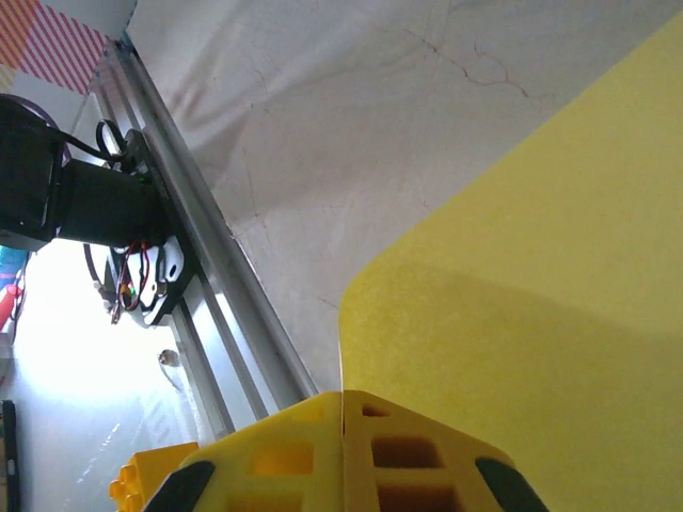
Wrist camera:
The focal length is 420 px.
The camera is separated from pixel column 646, row 68 by 0.129 m.
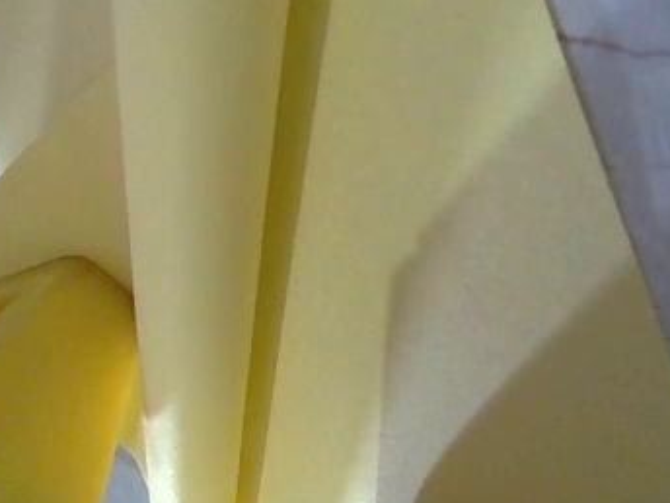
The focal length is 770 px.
The camera is separated from pixel column 18, row 299 by 0.097 m.
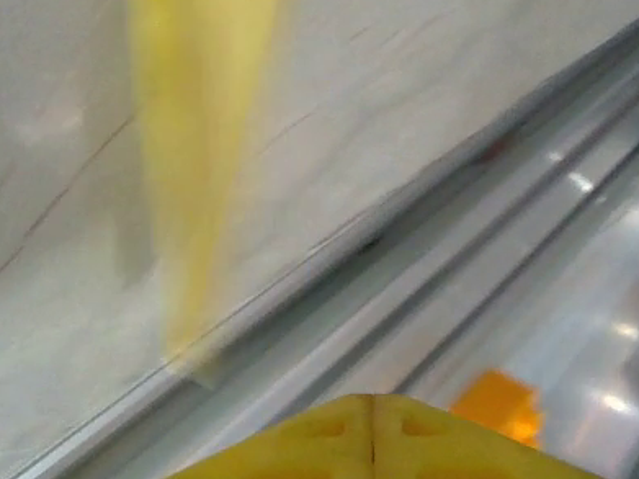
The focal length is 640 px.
The camera is separated from pixel column 484, row 463 by 0.072 m.
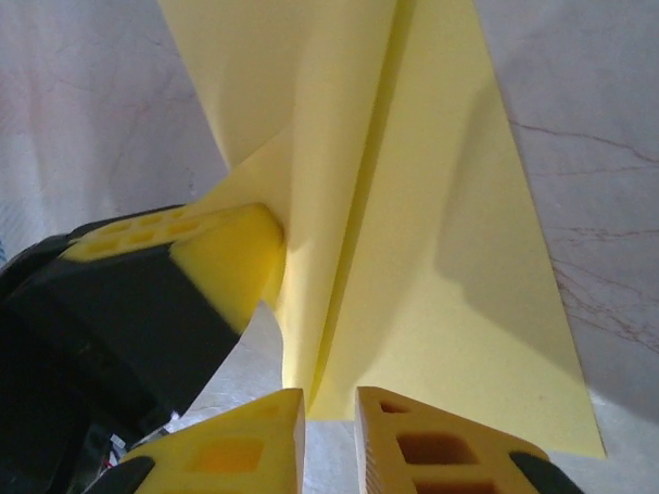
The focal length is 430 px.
The camera is separated from pixel column 429, row 350 by 0.119 m.
